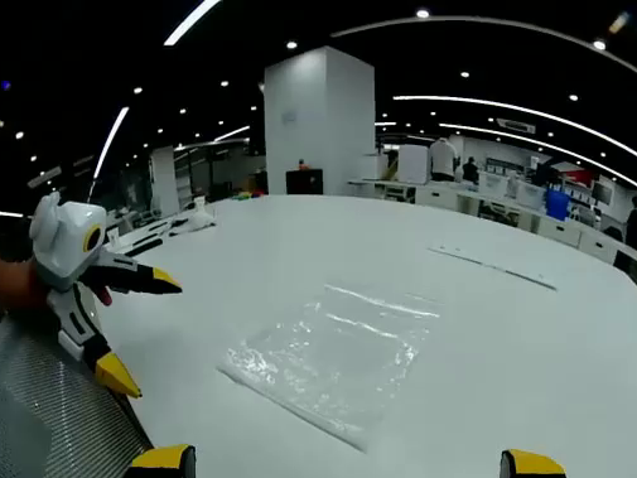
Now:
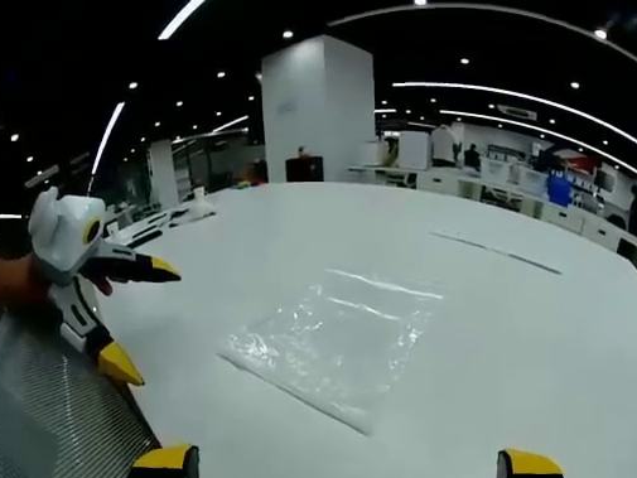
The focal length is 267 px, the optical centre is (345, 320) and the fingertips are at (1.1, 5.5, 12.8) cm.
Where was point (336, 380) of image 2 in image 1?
[334, 397]
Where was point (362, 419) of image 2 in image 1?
[360, 436]
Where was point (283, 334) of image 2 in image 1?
[281, 350]
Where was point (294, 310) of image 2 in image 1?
[293, 326]
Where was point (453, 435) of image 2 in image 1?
[449, 452]
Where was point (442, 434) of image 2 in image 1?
[438, 451]
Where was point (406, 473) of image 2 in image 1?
out of view
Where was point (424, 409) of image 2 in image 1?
[420, 426]
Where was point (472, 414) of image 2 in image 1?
[468, 431]
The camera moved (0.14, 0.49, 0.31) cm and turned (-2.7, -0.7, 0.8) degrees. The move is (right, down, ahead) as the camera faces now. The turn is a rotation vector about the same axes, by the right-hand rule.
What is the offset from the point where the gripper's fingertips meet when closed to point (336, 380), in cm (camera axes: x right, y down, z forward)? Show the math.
Match in image 1: (334, 397)
Lens distortion: small
With the camera's turn undone = (334, 397) rotated by (2.7, 0.7, -0.8) degrees = (338, 384)
Shift in y = 384 - 380 = 4 px, too small to triangulate
Depth ≈ 22.0 cm
Right of the camera = (x - centre x) * depth / focal length = (336 - 345) * 22.0 / 267 = -0.7 cm
Down from the camera = (y - centre y) * depth / focal length = (380 - 320) * 22.0 / 267 = 4.9 cm
From the fingertips = (right, down, depth) - fingertips = (-0.7, 4.9, 22.0) - (1.1, 5.5, 12.8) = (-1.8, -0.6, 9.2) cm
If I closed now, would that point be between the fingertips? no
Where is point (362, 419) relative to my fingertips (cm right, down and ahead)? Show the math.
Match in image 1: (360, 436)
Lens distortion: small
With the camera's turn undone = (360, 436) rotated by (2.7, 0.7, -0.8) degrees = (364, 421)
Shift in x = 364 - 362 = 2 px, too small to triangulate
Depth ≈ 18.9 cm
Right of the camera ≈ 1.3 cm
Down from the camera ≈ 7.3 cm
From the fingertips = (right, down, depth) - fingertips = (1.3, 7.3, 18.9) - (1.1, 5.5, 12.8) = (0.2, 1.8, 6.1) cm
If I closed now, would that point be between the fingertips? no
